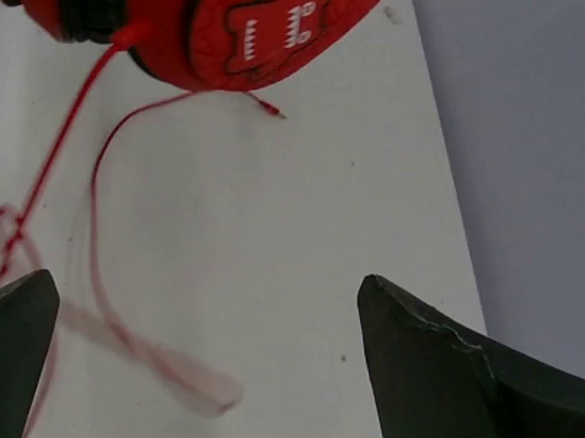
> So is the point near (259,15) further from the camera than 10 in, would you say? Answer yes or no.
No
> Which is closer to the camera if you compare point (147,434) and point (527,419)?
point (527,419)
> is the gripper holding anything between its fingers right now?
No, the space between the two dark fingers is empty.
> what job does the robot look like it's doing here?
It may be moving in to pick up the red headphones or their cable, though one frame doesn't make that certain.
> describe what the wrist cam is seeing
A red and black item that looks like headphones sits at the top of a white surface, with a thin red cable trailing from it. Two dark gripper fingers come in from the bottom corners, and a plain grey area runs along the right side. Parts of the cable look blurry.
